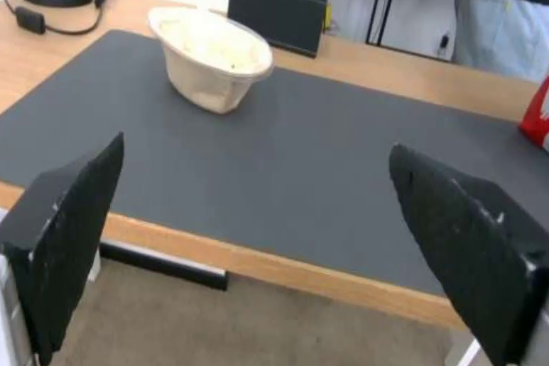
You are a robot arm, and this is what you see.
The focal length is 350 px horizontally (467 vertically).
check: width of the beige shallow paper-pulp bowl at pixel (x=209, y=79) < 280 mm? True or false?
True.
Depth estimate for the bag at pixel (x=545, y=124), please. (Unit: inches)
The z-distance from the camera to the bag at pixel (x=545, y=124) is 21 in.
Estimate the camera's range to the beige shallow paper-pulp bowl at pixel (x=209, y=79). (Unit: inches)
Looking through the camera, the beige shallow paper-pulp bowl at pixel (x=209, y=79) is about 17 in away.
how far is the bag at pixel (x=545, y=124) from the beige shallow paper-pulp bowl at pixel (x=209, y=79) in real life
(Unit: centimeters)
The distance from the beige shallow paper-pulp bowl at pixel (x=209, y=79) to the bag at pixel (x=545, y=124) is 53 cm.
